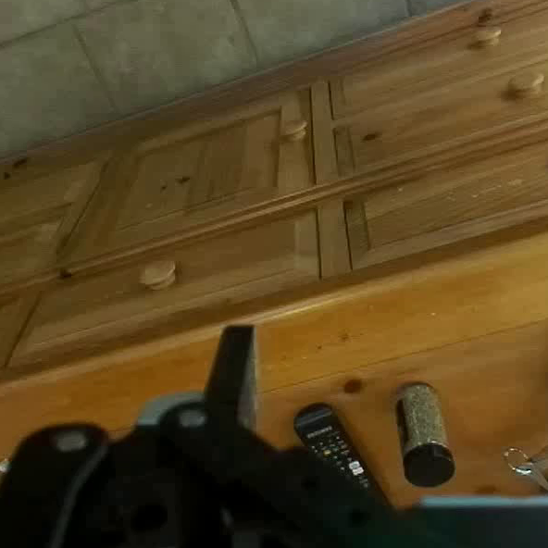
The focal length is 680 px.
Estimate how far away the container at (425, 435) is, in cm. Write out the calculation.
True span ≈ 4.1 cm
Opposite edges: (399, 438), (446, 431)
Span in the image = √((446 - 399)² + (438 - 431)²) = 48 px
Distance = focal length · true span / span in the image = 680 · 4.1 / 48 = 58.1 cm
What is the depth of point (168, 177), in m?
1.05
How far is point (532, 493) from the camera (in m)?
0.73
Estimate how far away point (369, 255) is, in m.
0.69
